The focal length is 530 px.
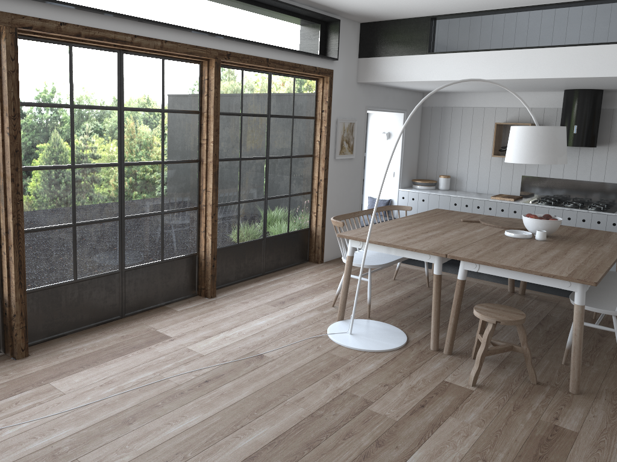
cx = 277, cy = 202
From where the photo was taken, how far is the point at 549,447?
9.17ft

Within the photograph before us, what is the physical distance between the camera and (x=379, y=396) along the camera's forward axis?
10.7ft

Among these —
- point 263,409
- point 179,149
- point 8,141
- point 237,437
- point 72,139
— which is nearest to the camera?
point 237,437

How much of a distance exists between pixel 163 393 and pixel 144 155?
1.96 meters

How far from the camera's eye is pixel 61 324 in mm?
3963

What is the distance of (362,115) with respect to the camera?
6641 millimetres

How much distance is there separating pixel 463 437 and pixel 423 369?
794 mm

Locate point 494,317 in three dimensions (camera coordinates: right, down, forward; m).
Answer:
(1.39, 0.74, 3.42)

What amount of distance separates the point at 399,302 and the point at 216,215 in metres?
1.91

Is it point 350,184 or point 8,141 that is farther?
point 350,184

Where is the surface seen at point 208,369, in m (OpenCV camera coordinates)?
(-0.46, 1.11, 3.54)

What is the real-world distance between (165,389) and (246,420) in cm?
60

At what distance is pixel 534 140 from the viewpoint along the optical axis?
159 inches

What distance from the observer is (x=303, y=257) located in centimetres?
628

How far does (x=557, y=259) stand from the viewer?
3760 millimetres

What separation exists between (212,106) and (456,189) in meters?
4.44

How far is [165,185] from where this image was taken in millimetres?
4557

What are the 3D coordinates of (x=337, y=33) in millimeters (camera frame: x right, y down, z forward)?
(655, -1881, 5933)

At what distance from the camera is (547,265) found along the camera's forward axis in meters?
3.58

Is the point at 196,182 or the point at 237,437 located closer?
the point at 237,437

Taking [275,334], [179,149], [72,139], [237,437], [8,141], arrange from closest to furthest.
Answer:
[237,437], [8,141], [72,139], [275,334], [179,149]

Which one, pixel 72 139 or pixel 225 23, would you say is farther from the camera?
pixel 225 23

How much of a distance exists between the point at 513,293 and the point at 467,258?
2077mm
